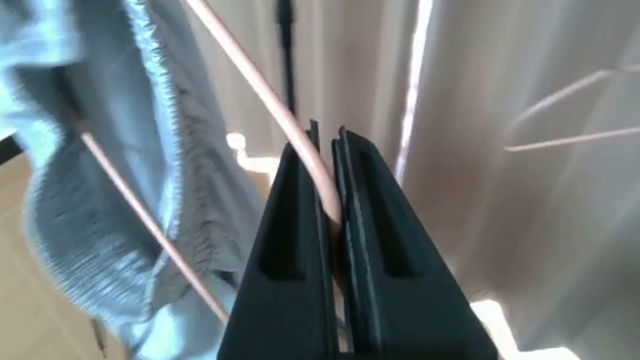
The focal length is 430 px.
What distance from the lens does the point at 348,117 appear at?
3.496 feet

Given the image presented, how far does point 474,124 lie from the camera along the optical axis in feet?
2.763

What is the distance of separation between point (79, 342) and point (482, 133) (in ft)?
4.182

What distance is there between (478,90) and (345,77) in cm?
29.8

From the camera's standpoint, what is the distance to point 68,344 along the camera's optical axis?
1280 mm

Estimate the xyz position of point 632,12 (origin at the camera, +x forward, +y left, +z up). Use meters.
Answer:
(0.574, -0.409, 0.220)

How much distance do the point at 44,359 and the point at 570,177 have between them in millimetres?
1458

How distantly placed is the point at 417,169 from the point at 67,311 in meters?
1.173

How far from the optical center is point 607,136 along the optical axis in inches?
27.65

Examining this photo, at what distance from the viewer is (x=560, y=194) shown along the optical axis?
2.730 feet

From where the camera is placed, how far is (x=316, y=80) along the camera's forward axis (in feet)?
3.457

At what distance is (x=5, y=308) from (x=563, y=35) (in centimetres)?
169.3

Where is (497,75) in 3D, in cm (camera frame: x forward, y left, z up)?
(74.3, -30.1, 17.9)

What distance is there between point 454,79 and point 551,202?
31.1 cm

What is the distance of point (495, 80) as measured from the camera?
29.57 inches

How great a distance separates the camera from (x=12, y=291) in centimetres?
140.3

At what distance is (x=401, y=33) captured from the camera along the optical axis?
0.786m

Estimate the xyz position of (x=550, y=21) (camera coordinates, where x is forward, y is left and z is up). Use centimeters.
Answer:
(64.2, -33.9, 23.4)
